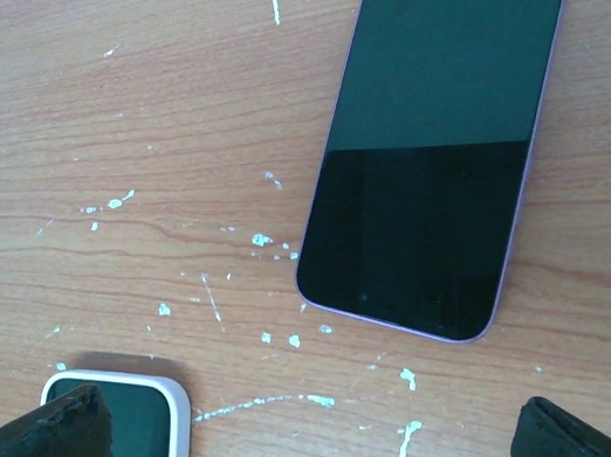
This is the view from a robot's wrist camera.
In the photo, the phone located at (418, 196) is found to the right of the gripper.
